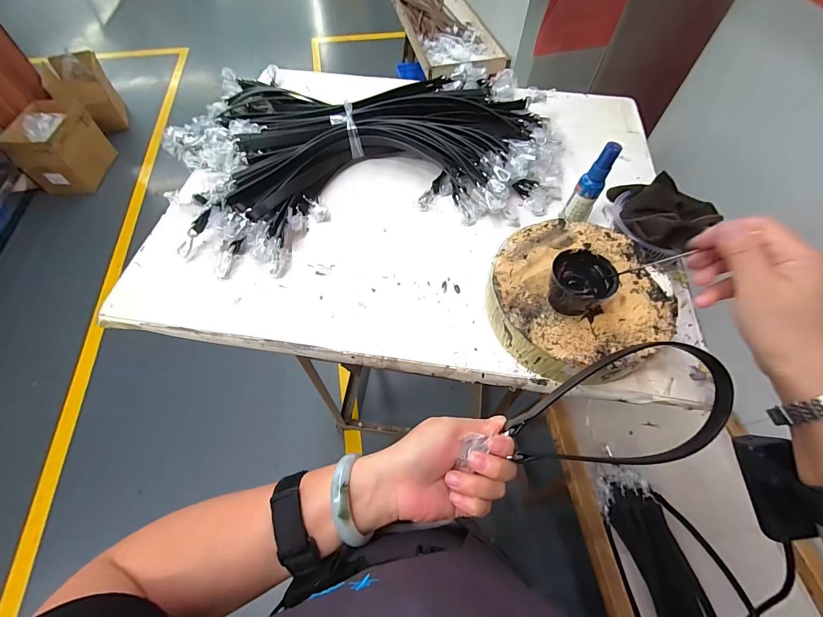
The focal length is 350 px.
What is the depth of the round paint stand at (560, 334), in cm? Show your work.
Edge pixels: (485, 302), (677, 302)
True size ≈ 22.0 cm
Apparent size = 677 − 485 = 192 px
Distance from the camera = focal length × true size ÷ apparent size = 350 × 22.0 ÷ 192 = 40.1 cm
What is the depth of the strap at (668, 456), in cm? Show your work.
Edge pixels: (507, 421), (727, 421)
True size ≈ 19.1 cm
Apparent size = 727 − 507 = 220 px
Distance from the camera = focal length × true size ÷ apparent size = 350 × 19.1 ÷ 220 = 30.4 cm
